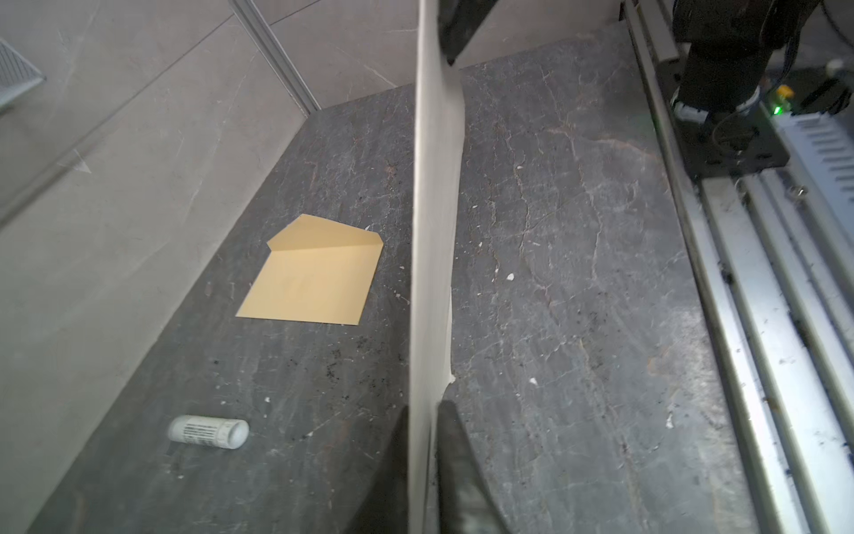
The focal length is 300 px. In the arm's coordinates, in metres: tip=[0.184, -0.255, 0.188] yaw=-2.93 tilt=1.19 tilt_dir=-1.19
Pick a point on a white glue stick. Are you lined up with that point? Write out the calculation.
White glue stick: pixel (191, 429)
Going straight down, the gripper lands at: (514, 476)
Error right in the image ≈ -0.334 m
Error up in the image ≈ 0.050 m
Image right, in the arm's axes = (cos(yaw), sin(yaw)) = (cos(-2.93), sin(-2.93)) = (-0.978, -0.210)
Image up, in the arm's axes = (-sin(yaw), cos(yaw)) = (0.210, -0.978)
Move = error right · image right + error up · image up = -0.334 · (-0.978, -0.210) + 0.050 · (0.210, -0.978) = (0.337, 0.021) m
Target = tip + move = (0.184, -0.255) + (0.337, 0.021) = (0.521, -0.234) m
Length of the move = √(0.337² + 0.021²) = 0.338 m
Lined up (within 0.02 m)? 0.338 ≥ 0.02, so no
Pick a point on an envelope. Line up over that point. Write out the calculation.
Envelope: pixel (312, 282)
Going straight down, the gripper lands at: (514, 476)
Error right in the image ≈ -0.236 m
Error up in the image ≈ 0.217 m
Image right, in the arm's axes = (cos(yaw), sin(yaw)) = (cos(-2.93), sin(-2.93)) = (-0.978, -0.210)
Image up, in the arm's axes = (-sin(yaw), cos(yaw)) = (0.210, -0.978)
Move = error right · image right + error up · image up = -0.236 · (-0.978, -0.210) + 0.217 · (0.210, -0.978) = (0.276, -0.163) m
Target = tip + move = (0.184, -0.255) + (0.276, -0.163) = (0.460, -0.418) m
Length of the move = √(0.276² + (-0.163)²) = 0.321 m
Lined up before the move (within 0.02 m)? 0.321 ≥ 0.02, so no
